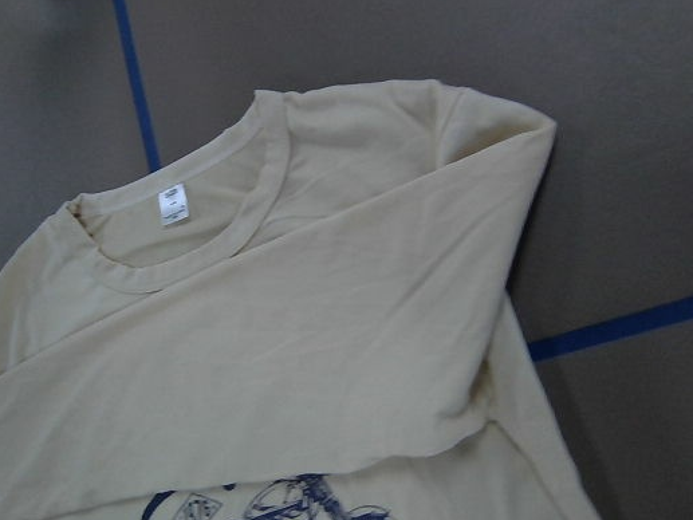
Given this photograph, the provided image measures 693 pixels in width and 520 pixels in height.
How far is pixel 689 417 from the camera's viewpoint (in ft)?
0.946

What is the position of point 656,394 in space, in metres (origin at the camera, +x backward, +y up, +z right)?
(-0.294, -0.063, 0.144)

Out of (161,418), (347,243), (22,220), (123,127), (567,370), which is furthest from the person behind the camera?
(22,220)

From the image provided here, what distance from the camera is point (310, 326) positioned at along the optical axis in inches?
14.30

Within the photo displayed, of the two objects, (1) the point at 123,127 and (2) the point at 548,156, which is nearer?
(2) the point at 548,156

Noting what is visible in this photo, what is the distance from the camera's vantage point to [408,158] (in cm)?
35.1

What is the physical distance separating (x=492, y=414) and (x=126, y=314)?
0.248 m

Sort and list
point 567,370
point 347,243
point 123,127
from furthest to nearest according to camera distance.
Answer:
1. point 123,127
2. point 347,243
3. point 567,370

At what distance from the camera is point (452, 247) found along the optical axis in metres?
0.334

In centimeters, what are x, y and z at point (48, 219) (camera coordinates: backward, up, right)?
(-44.3, 3.0, -21.7)

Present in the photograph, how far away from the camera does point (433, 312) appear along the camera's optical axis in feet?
1.099

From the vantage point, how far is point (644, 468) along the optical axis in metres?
0.293

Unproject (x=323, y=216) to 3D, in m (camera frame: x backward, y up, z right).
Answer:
(-0.368, 0.026, -0.014)

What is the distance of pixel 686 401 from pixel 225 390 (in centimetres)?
24.8

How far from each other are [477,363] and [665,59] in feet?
0.571

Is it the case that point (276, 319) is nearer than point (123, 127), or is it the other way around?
point (276, 319)

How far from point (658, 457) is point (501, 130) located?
0.577 feet

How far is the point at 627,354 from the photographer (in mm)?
300

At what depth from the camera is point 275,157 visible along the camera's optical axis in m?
0.384

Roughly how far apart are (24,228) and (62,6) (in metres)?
0.174

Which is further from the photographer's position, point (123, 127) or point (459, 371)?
point (123, 127)

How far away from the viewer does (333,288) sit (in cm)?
36.0

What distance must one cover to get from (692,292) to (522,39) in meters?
0.153
